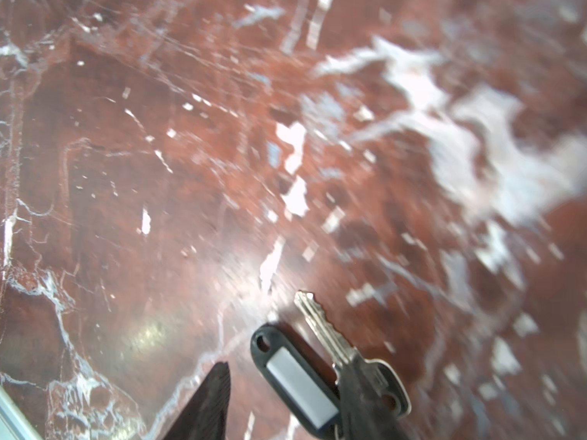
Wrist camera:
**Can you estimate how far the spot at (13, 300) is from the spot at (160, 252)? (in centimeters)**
15.4

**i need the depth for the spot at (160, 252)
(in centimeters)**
13.0

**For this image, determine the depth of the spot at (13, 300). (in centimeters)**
18.2

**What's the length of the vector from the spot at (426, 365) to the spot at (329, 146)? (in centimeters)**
8.0

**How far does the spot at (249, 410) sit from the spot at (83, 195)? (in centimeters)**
14.5

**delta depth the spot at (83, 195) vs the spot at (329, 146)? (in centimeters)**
5.1

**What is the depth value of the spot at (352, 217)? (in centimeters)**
9.7

